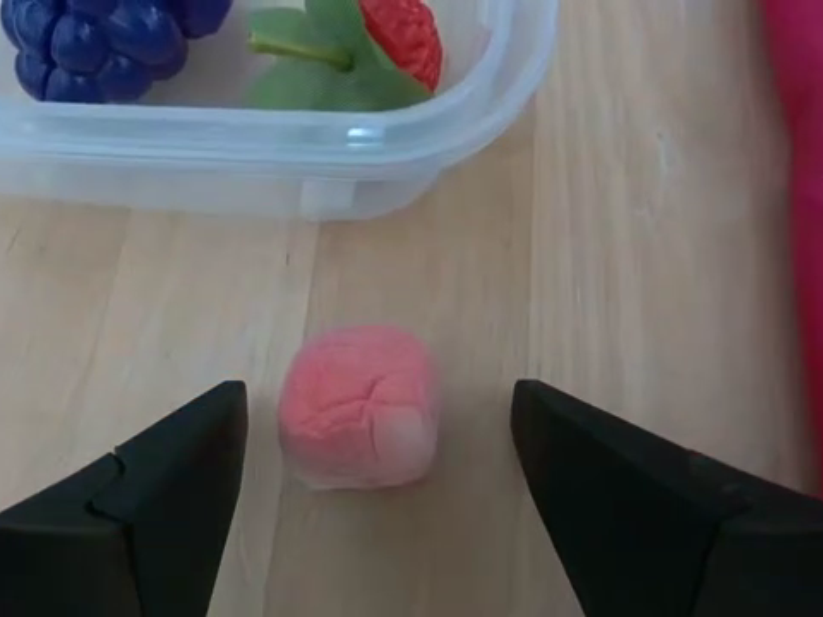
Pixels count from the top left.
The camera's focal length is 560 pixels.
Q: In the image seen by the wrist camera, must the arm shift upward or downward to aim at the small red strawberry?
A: up
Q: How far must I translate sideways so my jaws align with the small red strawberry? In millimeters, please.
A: right by 5
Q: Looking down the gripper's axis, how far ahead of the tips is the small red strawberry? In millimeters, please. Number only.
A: 24
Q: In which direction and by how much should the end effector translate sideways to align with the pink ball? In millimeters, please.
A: left by 6
